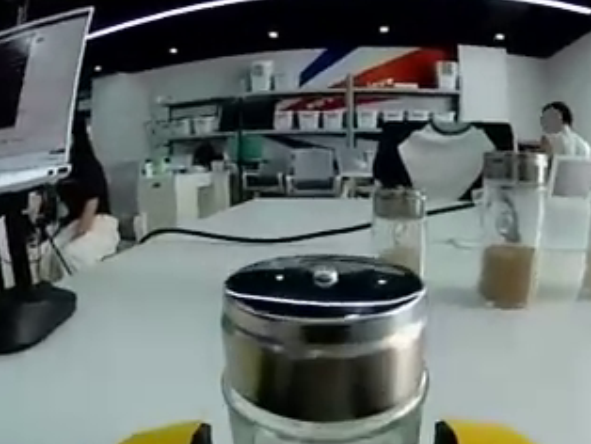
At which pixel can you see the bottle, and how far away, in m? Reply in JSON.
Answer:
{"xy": [324, 414], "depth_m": 0.065}

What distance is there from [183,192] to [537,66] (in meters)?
4.624

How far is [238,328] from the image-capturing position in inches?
2.76

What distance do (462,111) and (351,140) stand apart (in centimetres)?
147.1

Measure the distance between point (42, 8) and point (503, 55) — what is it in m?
5.544

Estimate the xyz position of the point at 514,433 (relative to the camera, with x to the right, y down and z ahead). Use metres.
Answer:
(0.057, 0.055, 0.081)

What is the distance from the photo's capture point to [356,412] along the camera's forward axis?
6.5cm

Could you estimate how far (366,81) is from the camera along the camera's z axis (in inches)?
196.38

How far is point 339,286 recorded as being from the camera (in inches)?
2.97

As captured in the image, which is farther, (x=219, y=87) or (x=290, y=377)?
(x=219, y=87)

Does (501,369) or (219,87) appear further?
(219,87)

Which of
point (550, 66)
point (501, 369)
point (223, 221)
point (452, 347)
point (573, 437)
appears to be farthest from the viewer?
point (550, 66)

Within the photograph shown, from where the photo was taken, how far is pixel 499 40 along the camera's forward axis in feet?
14.211

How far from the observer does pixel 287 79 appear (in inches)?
205.75

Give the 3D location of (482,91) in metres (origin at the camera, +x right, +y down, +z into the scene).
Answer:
(2.347, -1.717, 4.461)

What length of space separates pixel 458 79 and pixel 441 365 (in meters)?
5.126

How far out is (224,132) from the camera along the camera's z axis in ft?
12.668

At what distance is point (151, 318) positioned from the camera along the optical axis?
0.932ft
